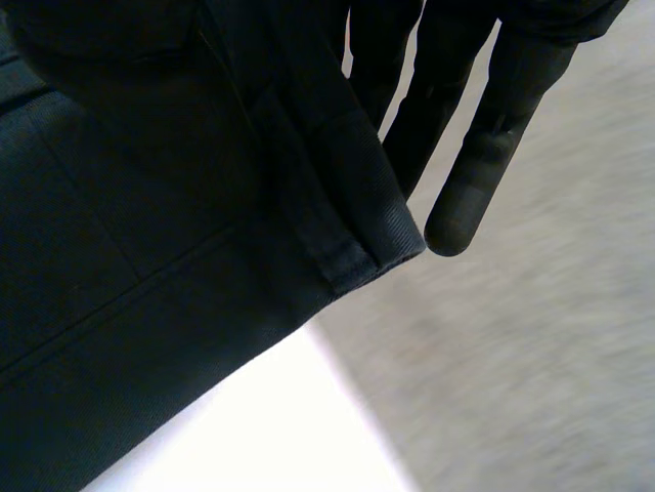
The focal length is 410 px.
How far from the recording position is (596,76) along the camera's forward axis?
0.48 metres

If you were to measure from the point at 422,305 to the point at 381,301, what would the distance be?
0.192 feet

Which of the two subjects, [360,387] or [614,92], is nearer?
[614,92]

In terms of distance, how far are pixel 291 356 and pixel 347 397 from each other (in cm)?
11.8

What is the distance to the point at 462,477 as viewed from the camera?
0.58 meters

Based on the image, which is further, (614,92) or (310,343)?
(310,343)

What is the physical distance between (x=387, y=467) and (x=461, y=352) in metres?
0.22

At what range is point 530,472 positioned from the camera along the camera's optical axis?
544 millimetres

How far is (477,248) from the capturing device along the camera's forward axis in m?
0.54

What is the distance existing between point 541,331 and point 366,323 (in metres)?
0.23

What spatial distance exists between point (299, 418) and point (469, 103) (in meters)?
0.46

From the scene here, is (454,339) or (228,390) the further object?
(454,339)

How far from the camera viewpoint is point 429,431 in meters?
0.58

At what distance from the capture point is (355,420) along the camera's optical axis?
61.9 centimetres

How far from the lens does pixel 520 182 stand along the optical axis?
515 mm

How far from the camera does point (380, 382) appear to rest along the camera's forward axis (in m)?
0.60

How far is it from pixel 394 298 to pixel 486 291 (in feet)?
0.41

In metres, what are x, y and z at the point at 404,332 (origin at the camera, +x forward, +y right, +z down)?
(0.582, 0.117, 0.130)

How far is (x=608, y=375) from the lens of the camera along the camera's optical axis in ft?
1.65

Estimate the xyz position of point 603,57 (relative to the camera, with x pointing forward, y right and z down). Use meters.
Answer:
(0.474, 0.332, -0.219)

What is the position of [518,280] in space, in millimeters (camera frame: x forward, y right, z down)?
(527, 255, 50)
